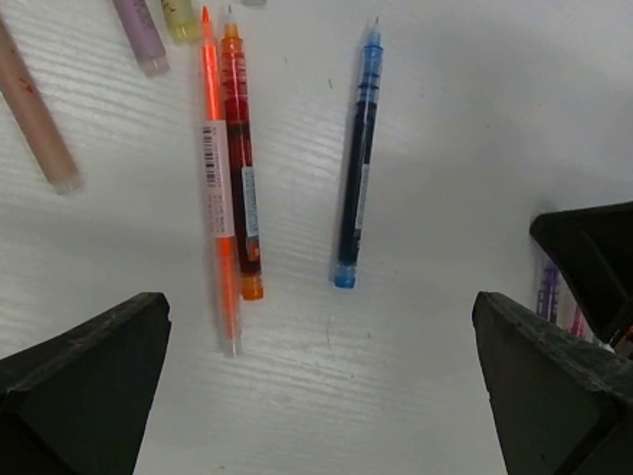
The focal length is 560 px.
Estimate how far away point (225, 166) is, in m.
0.23
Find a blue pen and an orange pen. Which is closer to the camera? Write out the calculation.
Blue pen: pixel (371, 65), depth ≈ 25.0 cm
Orange pen: pixel (215, 127), depth ≈ 22.7 cm
Comparison: 22.7 < 25.0
Closer to the camera: orange pen
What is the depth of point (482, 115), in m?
0.28
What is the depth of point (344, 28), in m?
0.25
